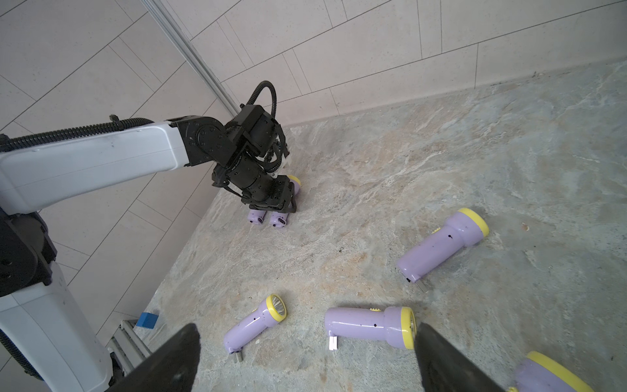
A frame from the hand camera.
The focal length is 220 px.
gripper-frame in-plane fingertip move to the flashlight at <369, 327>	Right by 3.4 inches, down by 7.0 inches.
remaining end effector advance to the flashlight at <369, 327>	5.3 inches.
